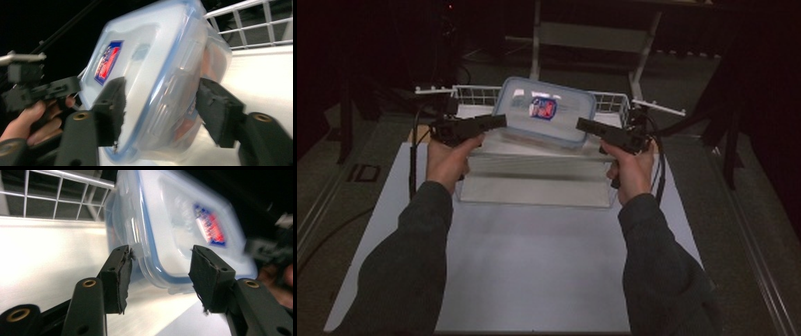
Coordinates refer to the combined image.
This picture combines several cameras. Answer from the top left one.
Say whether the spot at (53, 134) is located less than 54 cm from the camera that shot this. yes
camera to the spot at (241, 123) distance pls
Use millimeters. 72 mm
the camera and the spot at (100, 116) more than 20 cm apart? no
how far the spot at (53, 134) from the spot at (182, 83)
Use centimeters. 26.1 cm
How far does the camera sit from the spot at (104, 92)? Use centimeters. 8.8 cm
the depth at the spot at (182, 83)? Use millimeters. 107 mm
